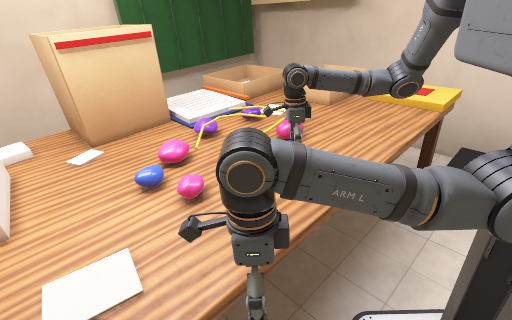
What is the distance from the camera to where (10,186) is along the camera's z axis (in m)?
1.223

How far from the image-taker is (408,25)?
7.992ft

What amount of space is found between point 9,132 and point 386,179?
2.926 metres

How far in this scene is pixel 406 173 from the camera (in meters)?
0.319

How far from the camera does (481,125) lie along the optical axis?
2.333m

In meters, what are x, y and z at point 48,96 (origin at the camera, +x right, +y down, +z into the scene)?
(-1.764, -0.540, 2.389)

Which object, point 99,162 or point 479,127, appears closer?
point 99,162

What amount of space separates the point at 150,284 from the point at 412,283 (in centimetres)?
139.1

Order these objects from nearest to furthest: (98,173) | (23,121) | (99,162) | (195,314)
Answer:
1. (195,314)
2. (98,173)
3. (99,162)
4. (23,121)

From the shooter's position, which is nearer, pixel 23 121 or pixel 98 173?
pixel 98 173

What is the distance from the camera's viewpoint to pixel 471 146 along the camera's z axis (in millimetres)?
2442

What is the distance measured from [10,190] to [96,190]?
394mm

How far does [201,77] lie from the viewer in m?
3.358

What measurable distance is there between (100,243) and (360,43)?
282.7 centimetres

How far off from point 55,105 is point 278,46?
2496 millimetres

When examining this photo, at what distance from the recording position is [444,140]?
2578mm

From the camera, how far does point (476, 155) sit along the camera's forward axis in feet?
7.125

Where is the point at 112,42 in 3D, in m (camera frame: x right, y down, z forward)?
(-0.723, -0.592, 1.416)

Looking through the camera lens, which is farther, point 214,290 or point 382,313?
point 382,313

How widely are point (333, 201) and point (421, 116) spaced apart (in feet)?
5.093

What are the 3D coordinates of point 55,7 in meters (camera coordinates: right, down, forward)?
(-1.600, -1.217, 2.243)

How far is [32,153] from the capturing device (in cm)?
146.2

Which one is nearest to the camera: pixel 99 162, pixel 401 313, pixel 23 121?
pixel 401 313
